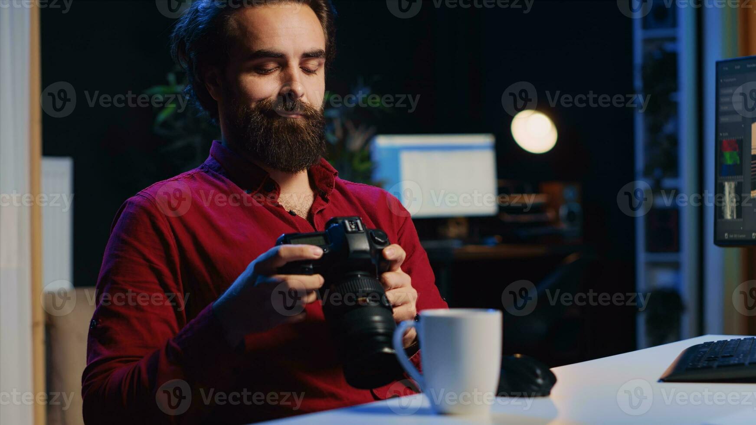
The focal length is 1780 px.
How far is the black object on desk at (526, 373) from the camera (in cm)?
278.7
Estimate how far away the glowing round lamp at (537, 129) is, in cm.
755.2
